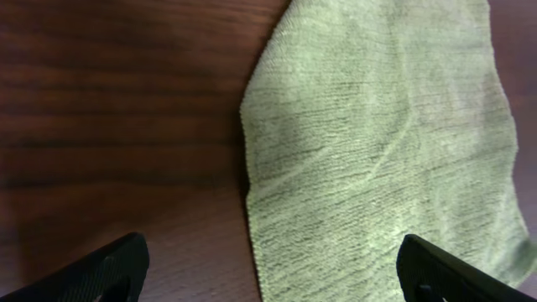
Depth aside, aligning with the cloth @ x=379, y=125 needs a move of 3.2 in to the right and 0.1 in up.
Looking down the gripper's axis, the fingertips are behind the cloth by 4.6 in.
